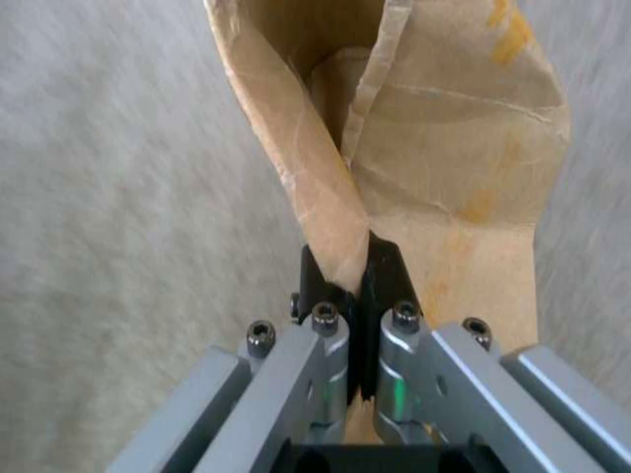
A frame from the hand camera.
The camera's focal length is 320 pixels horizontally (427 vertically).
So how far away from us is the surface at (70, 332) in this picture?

271 mm

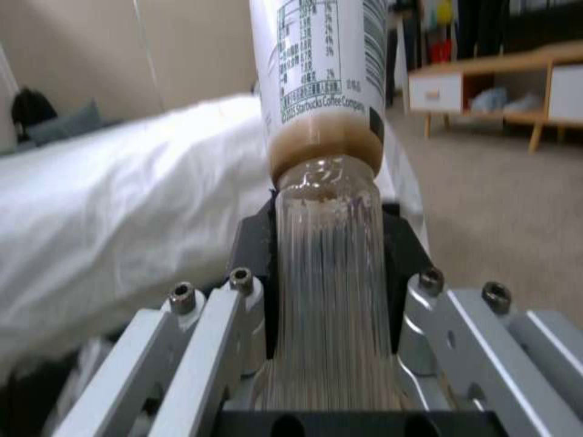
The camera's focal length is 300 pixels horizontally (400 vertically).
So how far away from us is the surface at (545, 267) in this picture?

937 mm

